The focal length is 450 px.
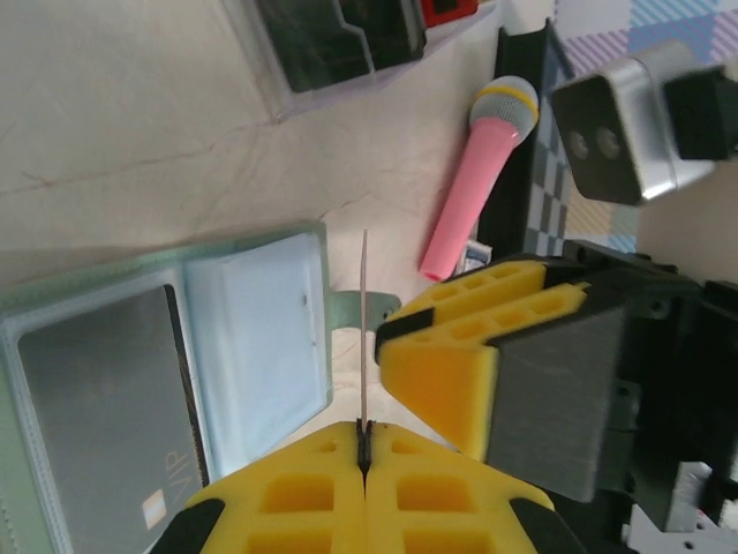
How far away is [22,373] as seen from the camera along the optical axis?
0.119 meters

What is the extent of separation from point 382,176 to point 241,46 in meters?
0.117

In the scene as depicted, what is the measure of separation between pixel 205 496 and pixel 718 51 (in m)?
0.706

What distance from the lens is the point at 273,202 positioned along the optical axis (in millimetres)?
208

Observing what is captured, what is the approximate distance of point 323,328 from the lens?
232mm

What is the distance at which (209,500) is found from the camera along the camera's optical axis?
0.061m

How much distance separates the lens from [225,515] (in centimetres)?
5.8

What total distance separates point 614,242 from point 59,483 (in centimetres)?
66.6

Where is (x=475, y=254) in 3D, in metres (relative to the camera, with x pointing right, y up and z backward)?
(0.092, 0.019, -0.368)

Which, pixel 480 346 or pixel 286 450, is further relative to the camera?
pixel 480 346

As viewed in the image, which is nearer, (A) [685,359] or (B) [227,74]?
(A) [685,359]

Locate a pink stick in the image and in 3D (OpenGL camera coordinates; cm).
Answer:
[472,196], at (8.1, 6.0, -33.3)

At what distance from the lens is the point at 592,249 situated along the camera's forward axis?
16.1 centimetres

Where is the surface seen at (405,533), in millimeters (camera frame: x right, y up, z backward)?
(5, -31, -55)

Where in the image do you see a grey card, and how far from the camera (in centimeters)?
(104, 391), 14.1 centimeters

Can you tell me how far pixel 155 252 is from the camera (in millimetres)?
163

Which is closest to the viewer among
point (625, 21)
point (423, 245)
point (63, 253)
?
point (63, 253)

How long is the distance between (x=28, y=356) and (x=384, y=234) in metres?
0.203

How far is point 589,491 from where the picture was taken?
126 mm
